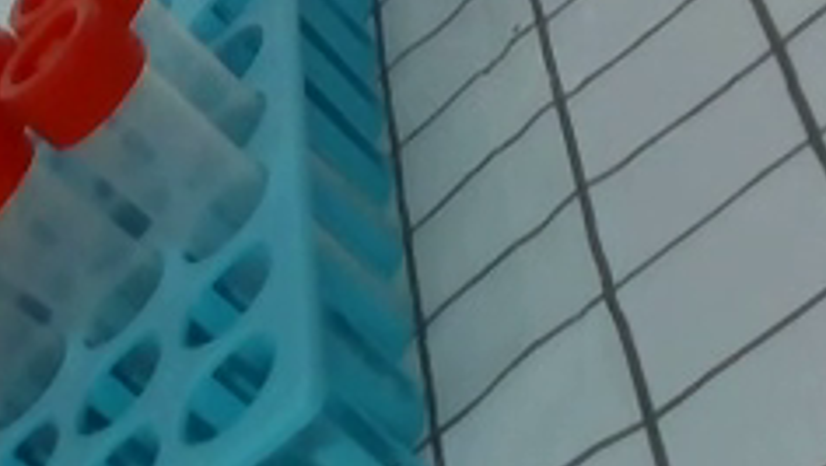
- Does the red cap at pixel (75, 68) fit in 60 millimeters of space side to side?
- Yes
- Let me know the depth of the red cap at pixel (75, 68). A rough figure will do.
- 40 centimeters
